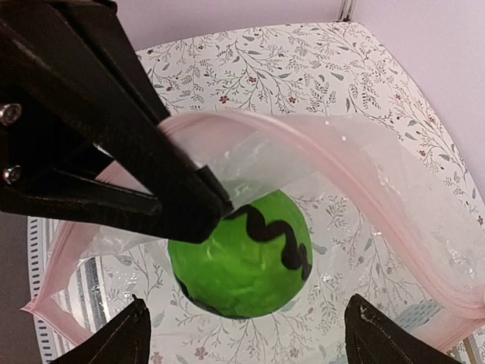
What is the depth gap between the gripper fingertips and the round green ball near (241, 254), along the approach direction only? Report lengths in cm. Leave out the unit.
2.7

